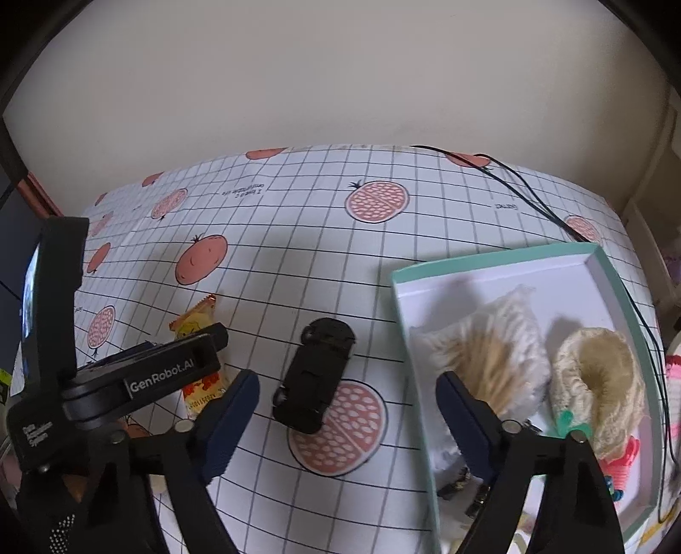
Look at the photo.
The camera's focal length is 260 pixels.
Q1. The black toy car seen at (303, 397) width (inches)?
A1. Approximately 1.3 in.

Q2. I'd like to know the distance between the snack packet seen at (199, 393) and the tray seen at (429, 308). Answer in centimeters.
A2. Approximately 17.7 cm.

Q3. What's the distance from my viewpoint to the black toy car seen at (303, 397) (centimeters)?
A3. Depth: 14.8 cm.

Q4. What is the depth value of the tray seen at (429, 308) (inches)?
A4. About 7.5 in.

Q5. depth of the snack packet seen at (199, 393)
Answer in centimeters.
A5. Depth: 15.1 cm.

